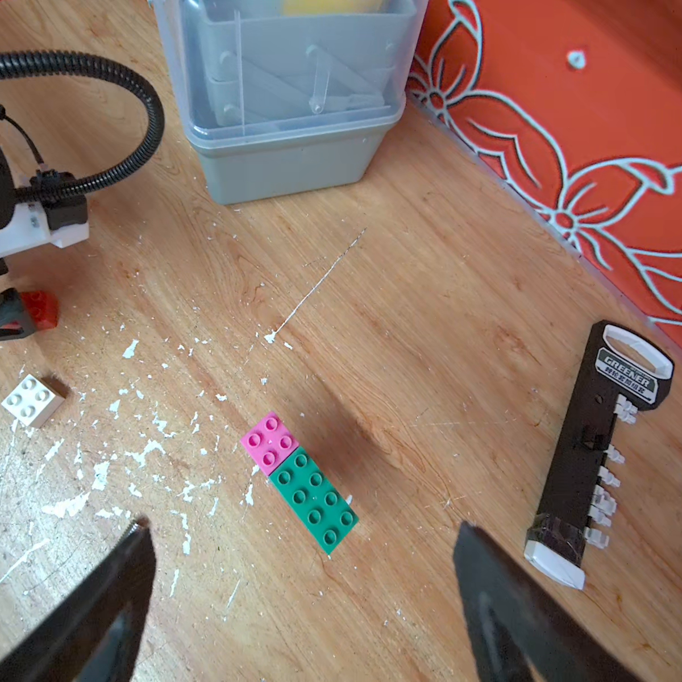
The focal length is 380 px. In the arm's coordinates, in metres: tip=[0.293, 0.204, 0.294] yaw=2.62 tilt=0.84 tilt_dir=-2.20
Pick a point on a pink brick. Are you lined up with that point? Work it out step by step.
Pink brick: at (269, 441)
Going straight down, the gripper lands at: (271, 507)
Gap right in the image ≈ -0.006 m
Gap up in the image ≈ 0.044 m
Image right, in the arm's axes = (cos(yaw), sin(yaw)) = (cos(2.62), sin(2.62)) = (-0.867, 0.498)
Image up, in the arm's axes = (-sin(yaw), cos(yaw)) = (-0.498, -0.867)
Move = gap right · image right + gap up · image up = -0.006 · (-0.867, 0.498) + 0.044 · (-0.498, -0.867) = (-0.017, -0.041) m
Goal = tip + move = (0.293, 0.204) + (-0.017, -0.041) = (0.276, 0.163) m
Distance to move = √((-0.017)² + (-0.041)²) = 0.044 m
Lined up (within 0.02 m)? 0.044 ≥ 0.02, so no
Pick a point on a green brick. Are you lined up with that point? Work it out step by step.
Green brick: at (300, 481)
Going straight down, the gripper lands at: (271, 507)
Gap right in the image ≈ 0.017 m
Gap up in the image ≈ 0.019 m
Image right, in the arm's axes = (cos(yaw), sin(yaw)) = (cos(2.62), sin(2.62)) = (-0.867, 0.498)
Image up, in the arm's axes = (-sin(yaw), cos(yaw)) = (-0.498, -0.867)
Move = gap right · image right + gap up · image up = 0.017 · (-0.867, 0.498) + 0.019 · (-0.498, -0.867) = (-0.024, -0.008) m
Goal = tip + move = (0.293, 0.204) + (-0.024, -0.008) = (0.269, 0.196) m
Distance to move = √((-0.024)² + (-0.008)²) = 0.025 m
Lined up (within 0.02 m)? 0.025 ≥ 0.02, so no
